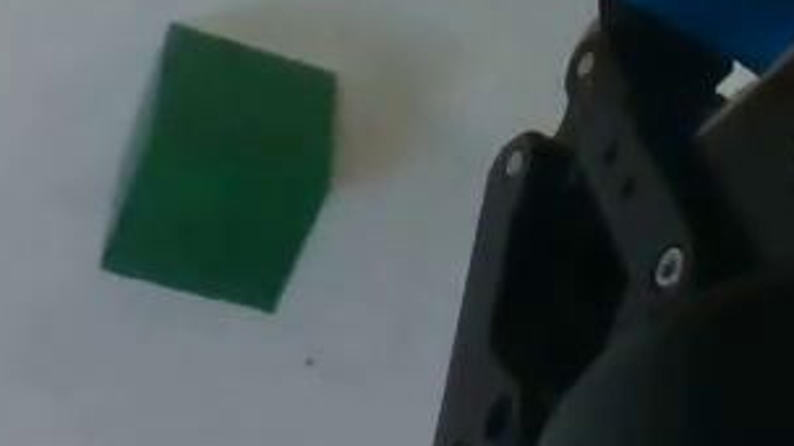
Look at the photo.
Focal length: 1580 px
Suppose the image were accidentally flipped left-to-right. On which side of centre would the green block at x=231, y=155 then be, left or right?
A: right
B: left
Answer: A
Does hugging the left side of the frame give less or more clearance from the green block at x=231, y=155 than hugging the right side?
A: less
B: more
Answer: A
